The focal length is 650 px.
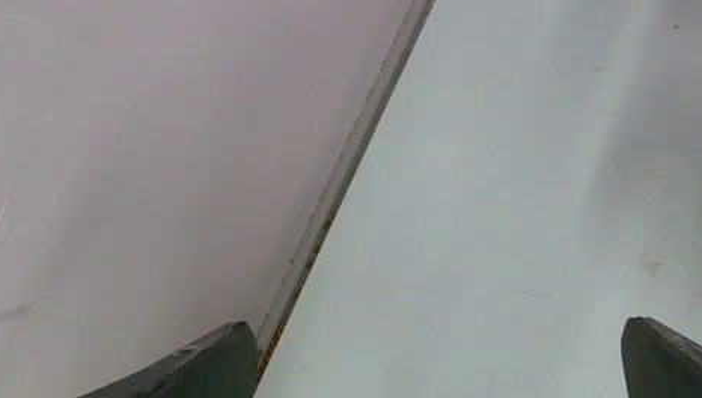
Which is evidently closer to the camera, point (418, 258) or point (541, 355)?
point (541, 355)

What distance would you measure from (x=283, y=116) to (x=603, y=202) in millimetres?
184

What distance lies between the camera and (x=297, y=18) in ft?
1.229

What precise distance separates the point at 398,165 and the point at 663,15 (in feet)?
0.519

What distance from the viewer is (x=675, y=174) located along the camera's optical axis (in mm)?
286

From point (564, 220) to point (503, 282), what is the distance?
0.042 metres

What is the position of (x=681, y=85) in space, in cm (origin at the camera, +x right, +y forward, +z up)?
(16.2, 30.2, 5.6)

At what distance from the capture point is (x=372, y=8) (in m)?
0.414

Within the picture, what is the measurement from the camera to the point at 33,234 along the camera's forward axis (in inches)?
11.44

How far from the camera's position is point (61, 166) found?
0.293m

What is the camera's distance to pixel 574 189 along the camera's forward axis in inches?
12.08

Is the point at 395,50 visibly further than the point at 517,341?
Yes

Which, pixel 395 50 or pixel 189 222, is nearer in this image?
pixel 189 222

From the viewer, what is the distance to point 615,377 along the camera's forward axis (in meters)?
0.264

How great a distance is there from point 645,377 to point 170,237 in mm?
266

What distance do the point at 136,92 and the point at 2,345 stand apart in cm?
12.3

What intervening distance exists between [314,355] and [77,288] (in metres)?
0.115

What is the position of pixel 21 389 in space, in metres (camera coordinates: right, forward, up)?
(-0.144, 0.302, -0.085)

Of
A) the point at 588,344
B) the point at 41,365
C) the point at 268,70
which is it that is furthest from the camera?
the point at 268,70

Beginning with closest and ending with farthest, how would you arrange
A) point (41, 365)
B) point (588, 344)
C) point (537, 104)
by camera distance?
point (588, 344) → point (41, 365) → point (537, 104)

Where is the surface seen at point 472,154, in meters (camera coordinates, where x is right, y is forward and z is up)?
(0.065, 0.341, 0.023)

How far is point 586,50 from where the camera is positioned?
333 mm

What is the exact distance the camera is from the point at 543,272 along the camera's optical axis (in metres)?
0.298
